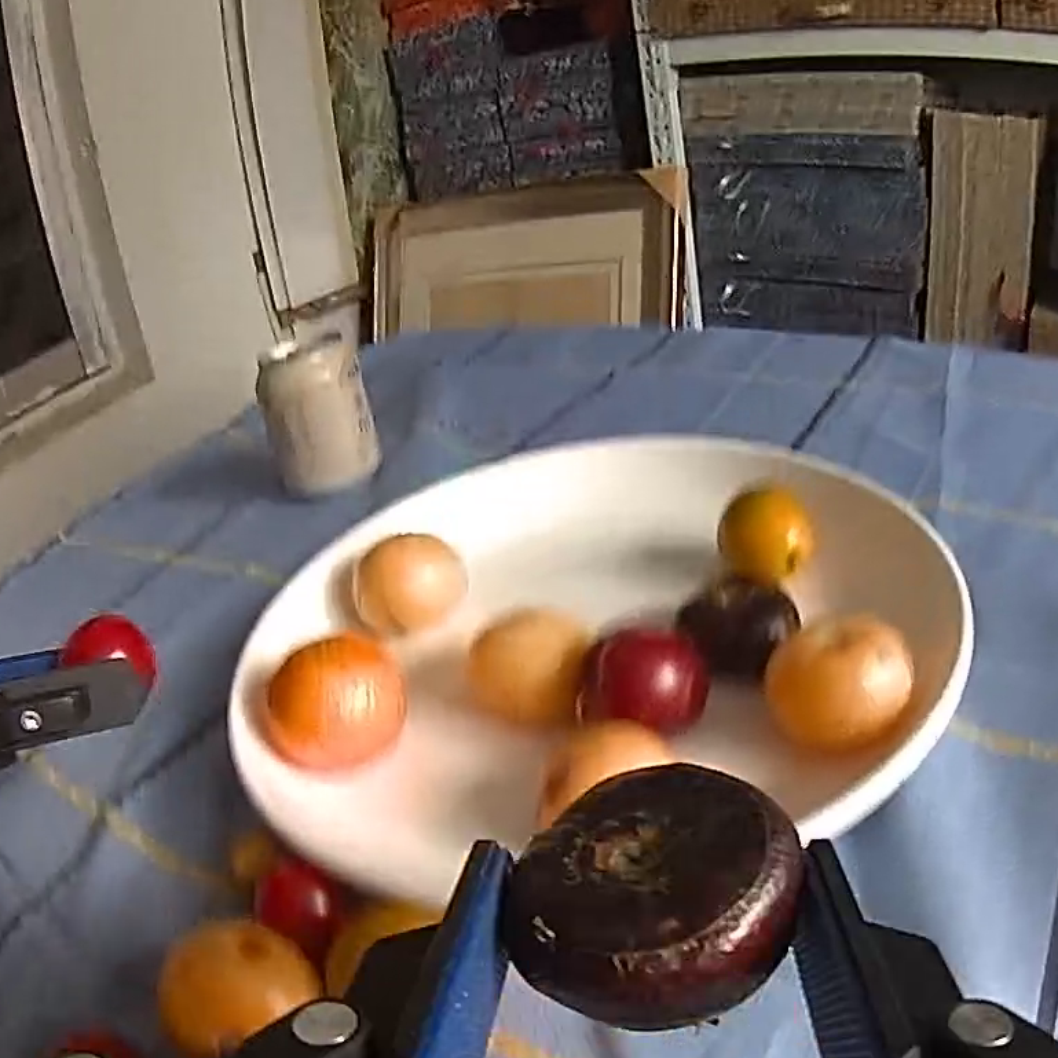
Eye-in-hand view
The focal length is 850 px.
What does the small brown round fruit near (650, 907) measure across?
0.038 m
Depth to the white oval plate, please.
0.373 m
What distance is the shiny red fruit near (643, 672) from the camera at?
0.243 m
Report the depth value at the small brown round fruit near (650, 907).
0.104 m
